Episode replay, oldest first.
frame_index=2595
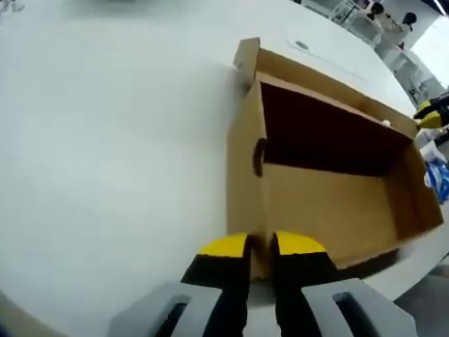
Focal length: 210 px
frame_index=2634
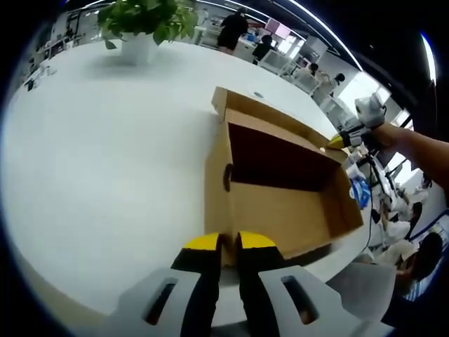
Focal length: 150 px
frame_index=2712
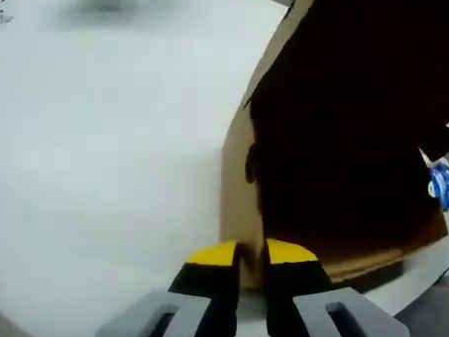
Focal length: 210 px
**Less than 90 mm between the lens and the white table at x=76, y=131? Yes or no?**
No.

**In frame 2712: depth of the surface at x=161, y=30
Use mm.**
341 mm.

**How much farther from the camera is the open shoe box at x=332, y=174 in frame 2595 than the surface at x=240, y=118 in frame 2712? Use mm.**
77 mm.

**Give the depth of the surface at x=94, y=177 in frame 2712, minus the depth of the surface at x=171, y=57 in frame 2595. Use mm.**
-99 mm.

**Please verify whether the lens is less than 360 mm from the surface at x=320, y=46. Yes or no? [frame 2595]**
No.

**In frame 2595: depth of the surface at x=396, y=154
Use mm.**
246 mm.

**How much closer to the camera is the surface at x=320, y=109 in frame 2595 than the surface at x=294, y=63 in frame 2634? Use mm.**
2421 mm.

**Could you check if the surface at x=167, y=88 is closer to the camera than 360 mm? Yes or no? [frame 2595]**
Yes.

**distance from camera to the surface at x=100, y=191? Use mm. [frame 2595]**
170 mm.

